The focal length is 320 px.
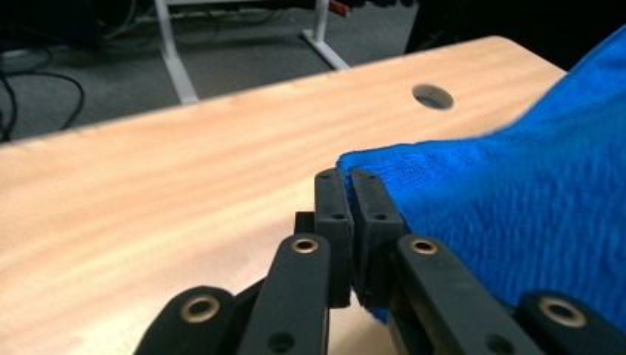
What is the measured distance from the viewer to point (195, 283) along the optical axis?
0.20 metres

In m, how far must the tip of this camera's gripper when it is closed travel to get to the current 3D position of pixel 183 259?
0.15

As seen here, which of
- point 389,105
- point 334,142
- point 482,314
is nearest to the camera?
point 482,314

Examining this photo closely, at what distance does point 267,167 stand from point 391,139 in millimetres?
128

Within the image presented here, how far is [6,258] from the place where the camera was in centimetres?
19.9

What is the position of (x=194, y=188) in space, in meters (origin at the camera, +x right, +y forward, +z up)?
(-0.093, 0.250, -0.008)

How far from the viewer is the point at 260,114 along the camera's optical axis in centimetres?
31.7

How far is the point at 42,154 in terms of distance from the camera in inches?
9.87

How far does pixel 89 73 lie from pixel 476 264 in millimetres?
1617

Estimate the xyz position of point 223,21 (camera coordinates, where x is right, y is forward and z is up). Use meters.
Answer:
(-0.490, 1.743, 0.854)

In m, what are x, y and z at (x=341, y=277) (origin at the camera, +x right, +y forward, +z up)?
(0.007, 0.081, -0.025)

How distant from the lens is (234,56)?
5.037 feet

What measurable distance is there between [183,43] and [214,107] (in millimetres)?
1474

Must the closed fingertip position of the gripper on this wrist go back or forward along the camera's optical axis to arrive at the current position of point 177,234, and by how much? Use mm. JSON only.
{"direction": "forward", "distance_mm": 110}

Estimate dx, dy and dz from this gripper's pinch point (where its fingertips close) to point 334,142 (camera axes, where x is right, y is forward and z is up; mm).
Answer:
(10, 191, 41)

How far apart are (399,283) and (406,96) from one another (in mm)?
332

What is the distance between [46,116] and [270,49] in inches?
38.80

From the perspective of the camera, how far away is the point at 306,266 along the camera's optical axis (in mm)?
64

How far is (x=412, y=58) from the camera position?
431 mm

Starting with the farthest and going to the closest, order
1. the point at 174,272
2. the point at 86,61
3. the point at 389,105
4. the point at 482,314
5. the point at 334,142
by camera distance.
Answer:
1. the point at 86,61
2. the point at 389,105
3. the point at 334,142
4. the point at 174,272
5. the point at 482,314

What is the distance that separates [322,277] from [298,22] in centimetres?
202.7

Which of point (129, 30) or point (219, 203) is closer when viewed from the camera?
point (219, 203)

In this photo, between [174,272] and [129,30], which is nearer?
[174,272]

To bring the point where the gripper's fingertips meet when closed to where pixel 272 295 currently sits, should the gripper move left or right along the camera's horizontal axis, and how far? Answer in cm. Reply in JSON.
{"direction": "left", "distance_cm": 1.7}

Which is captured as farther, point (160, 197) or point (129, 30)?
point (129, 30)

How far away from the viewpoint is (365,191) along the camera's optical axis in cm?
9.3

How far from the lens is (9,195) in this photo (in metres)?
0.23
